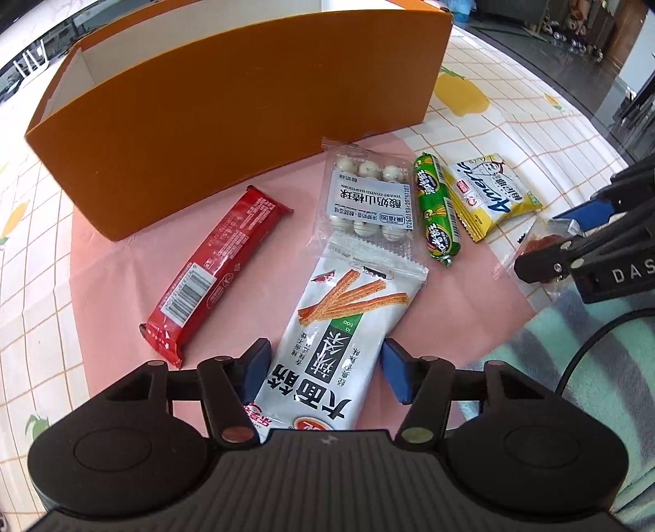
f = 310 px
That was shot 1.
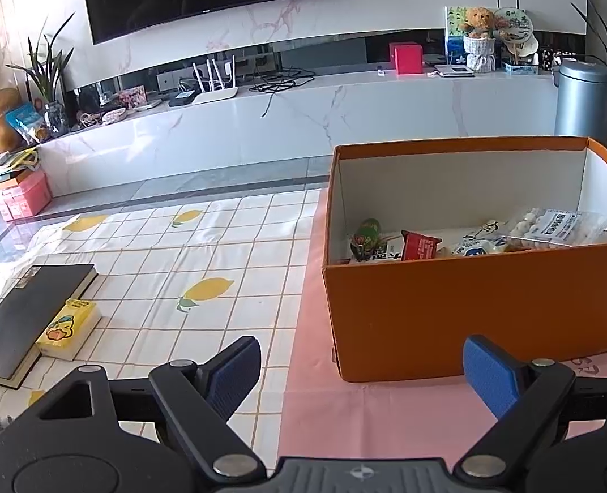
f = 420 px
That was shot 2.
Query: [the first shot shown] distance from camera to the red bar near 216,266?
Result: 16.7 cm
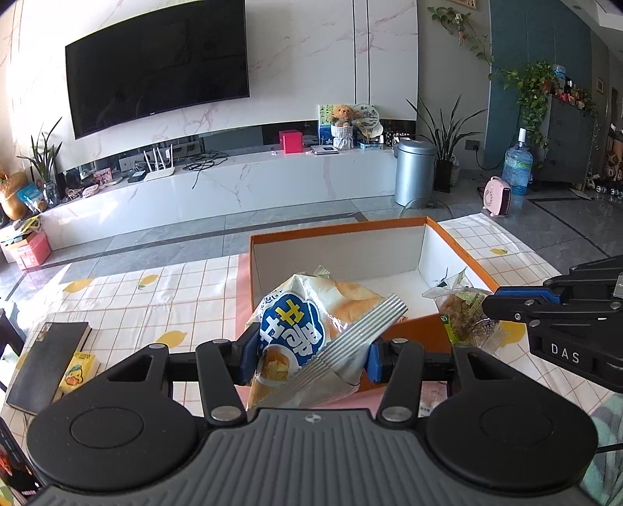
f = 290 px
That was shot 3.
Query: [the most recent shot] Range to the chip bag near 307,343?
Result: 13.0 cm
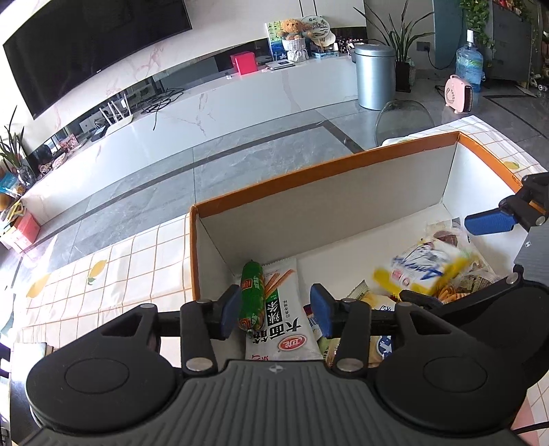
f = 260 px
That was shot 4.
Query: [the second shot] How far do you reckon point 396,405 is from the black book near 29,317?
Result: 42.3 cm
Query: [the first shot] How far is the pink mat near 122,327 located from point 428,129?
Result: 29.3 cm
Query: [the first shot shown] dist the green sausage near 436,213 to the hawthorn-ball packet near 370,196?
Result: 4.4 cm
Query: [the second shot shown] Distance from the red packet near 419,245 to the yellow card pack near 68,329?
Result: 35.9 cm
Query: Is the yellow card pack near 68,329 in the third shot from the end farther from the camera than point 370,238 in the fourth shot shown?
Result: yes
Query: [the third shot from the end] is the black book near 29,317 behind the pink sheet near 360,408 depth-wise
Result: yes
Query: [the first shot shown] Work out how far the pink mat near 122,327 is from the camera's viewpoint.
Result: 16.2 cm
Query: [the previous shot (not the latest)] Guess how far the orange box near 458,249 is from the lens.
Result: 38.3 cm
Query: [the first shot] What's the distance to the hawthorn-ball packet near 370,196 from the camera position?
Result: 18.9 cm
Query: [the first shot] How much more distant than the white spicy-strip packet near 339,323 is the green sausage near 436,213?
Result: 2.8 cm
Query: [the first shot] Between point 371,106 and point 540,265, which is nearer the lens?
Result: point 540,265
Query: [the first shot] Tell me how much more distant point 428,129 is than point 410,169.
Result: 3.7 cm
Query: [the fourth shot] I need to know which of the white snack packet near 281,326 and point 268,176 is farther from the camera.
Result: point 268,176
